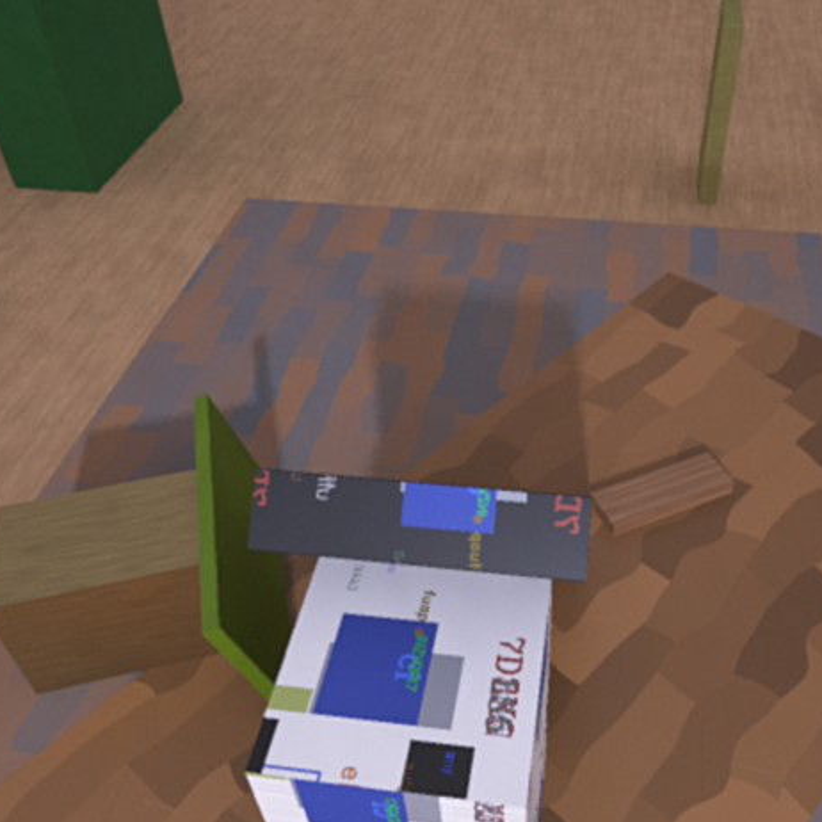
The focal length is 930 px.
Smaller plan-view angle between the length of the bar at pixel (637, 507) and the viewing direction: 74 deg
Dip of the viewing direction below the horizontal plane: 42 deg
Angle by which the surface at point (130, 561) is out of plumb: 90 deg
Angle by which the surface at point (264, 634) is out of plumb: 15 deg
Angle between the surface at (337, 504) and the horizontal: 41 deg
